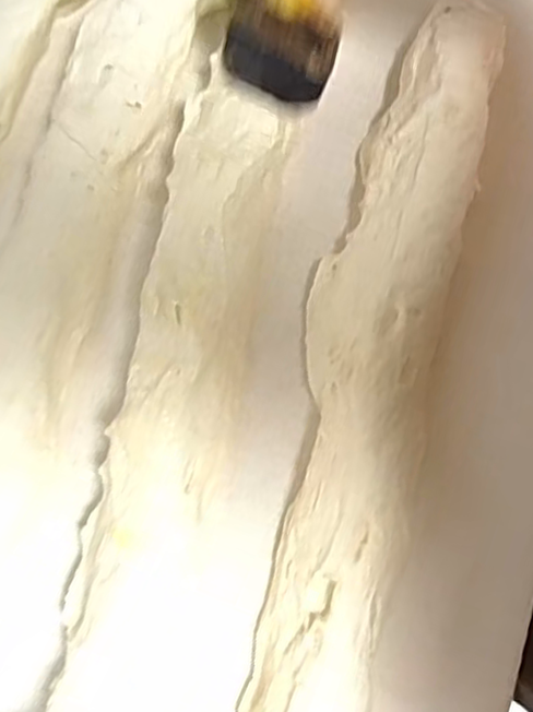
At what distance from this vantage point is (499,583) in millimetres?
515

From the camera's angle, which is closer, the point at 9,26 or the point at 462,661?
the point at 462,661

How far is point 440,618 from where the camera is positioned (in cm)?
50.9

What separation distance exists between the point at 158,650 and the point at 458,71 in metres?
0.453

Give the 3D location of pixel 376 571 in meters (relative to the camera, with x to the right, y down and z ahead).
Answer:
(0.070, 0.135, 0.478)

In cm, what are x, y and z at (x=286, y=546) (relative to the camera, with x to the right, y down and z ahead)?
(1.5, 12.7, 51.7)

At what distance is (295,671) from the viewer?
48.0cm

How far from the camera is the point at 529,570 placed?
1.696 feet

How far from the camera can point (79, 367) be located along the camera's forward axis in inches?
22.95

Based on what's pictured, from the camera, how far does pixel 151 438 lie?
1.684 ft

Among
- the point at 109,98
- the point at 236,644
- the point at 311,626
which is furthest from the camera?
the point at 109,98

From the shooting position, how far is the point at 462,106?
1.749 ft

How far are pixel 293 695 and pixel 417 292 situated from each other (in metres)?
0.270

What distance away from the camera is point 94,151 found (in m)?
0.582

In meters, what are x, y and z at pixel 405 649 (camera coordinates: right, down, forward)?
(0.093, 0.193, 0.501)

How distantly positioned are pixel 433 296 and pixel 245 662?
28.1 centimetres

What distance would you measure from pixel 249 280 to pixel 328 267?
0.059 m

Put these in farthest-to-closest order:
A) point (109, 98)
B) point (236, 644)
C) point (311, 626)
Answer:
point (109, 98)
point (236, 644)
point (311, 626)

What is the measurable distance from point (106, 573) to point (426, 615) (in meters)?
0.211

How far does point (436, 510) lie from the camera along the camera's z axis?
0.544 metres

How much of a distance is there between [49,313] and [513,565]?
0.375 metres

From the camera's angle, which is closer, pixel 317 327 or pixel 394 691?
pixel 394 691

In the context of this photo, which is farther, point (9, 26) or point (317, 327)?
point (9, 26)
